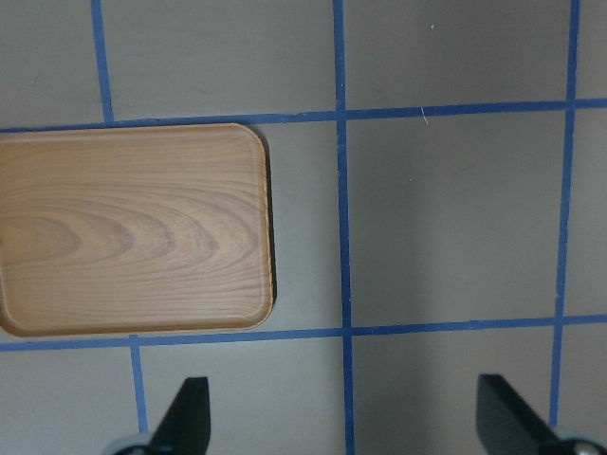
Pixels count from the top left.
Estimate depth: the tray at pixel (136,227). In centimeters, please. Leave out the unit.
48
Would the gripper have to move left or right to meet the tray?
left
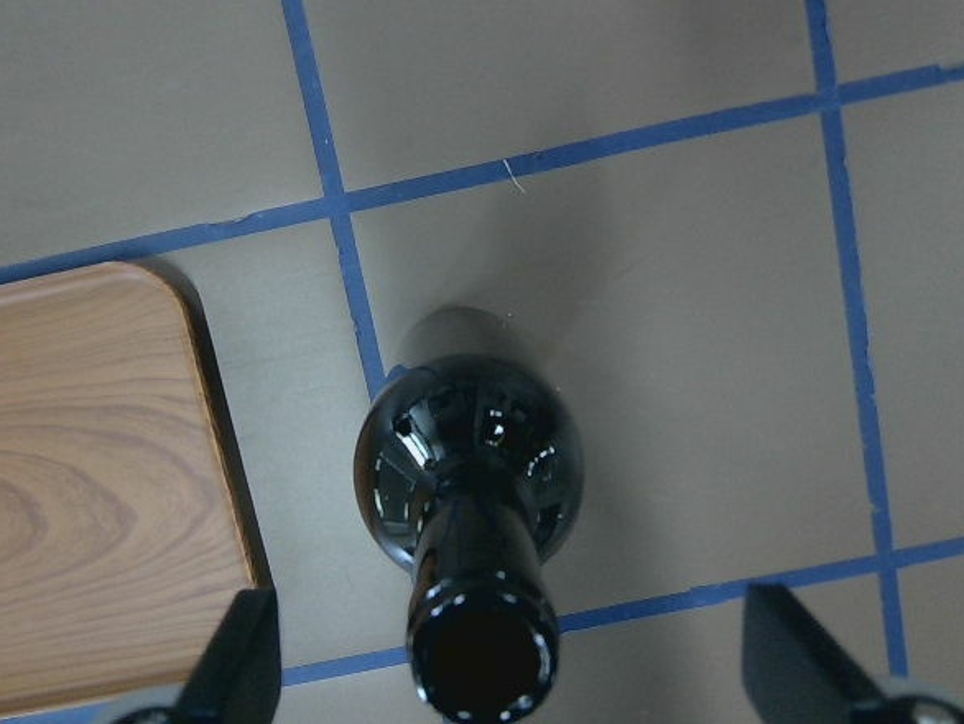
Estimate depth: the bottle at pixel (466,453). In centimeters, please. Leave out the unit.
21
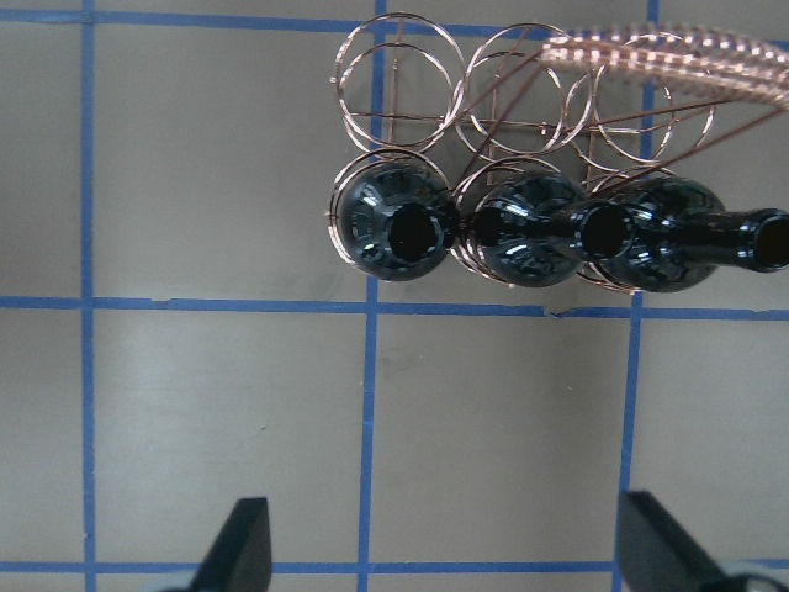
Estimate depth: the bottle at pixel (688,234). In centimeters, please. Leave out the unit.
31
